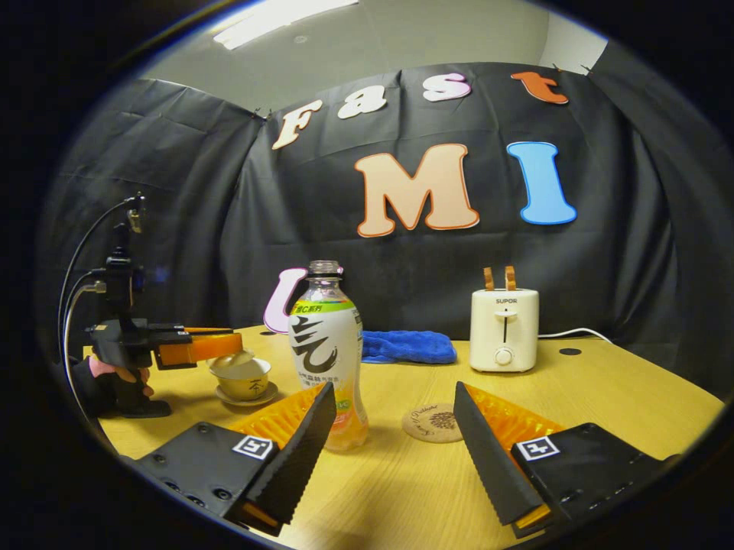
the teacup at [244, 378] camera depth = 10 inches
depth order the toaster at [505, 329] vs pixel [560, 346] - farther = pixel [560, 346]
range the teacup at [244, 378] to pixel [212, 281] = 38 inches
deeper object, pixel [212, 281] vs pixel [465, 456] = pixel [212, 281]
closer one (pixel [521, 396], pixel [564, 304]) = pixel [521, 396]
camera range to pixel [208, 228] = 39 inches
pixel [219, 192] distance from viewpoint = 41 inches
